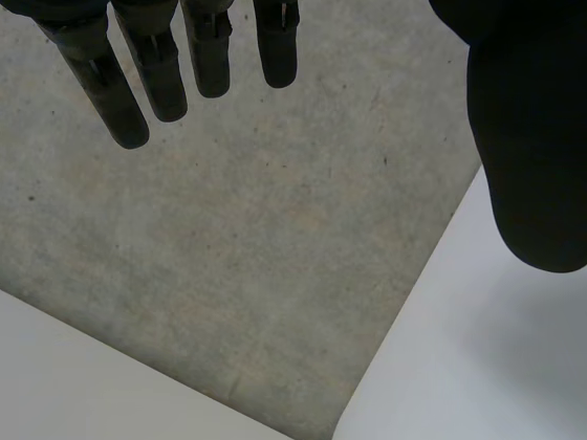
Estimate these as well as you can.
How far are the concrete floor located at column 215, row 249 and pixel column 384, row 363 from each other, in centimetres? Reply in plain English.
=> It comes to 23.7 cm.
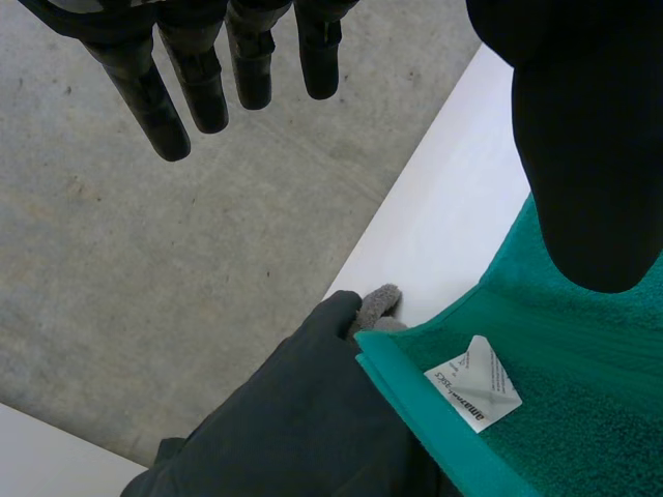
How far are pixel column 353, row 263 and pixel column 352, row 235 from each other, in centimetres? Reply in plain English.
=> It comes to 6.6 cm.
